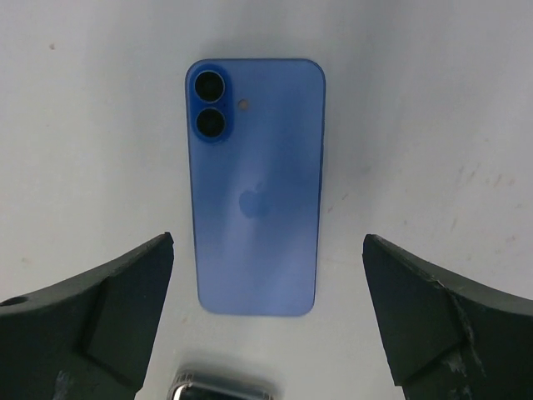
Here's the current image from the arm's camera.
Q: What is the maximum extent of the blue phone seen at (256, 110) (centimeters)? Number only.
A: 14.2
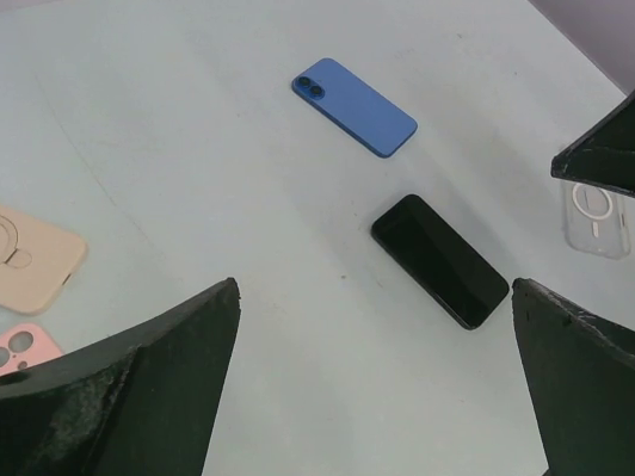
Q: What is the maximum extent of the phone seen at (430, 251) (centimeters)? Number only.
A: 14.4
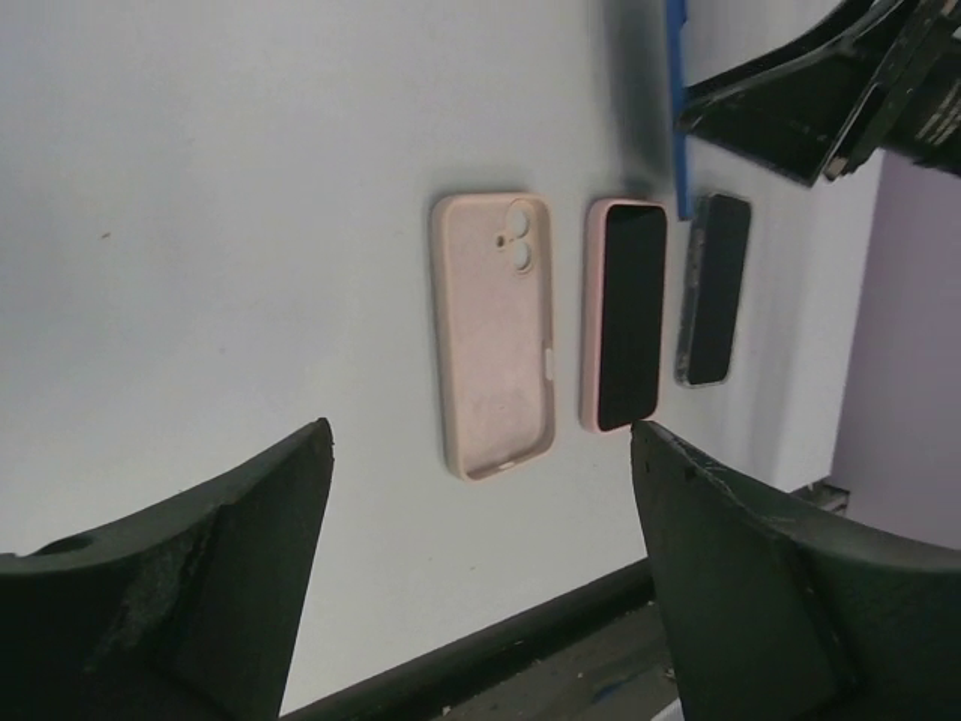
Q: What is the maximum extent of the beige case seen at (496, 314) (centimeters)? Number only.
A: 15.4
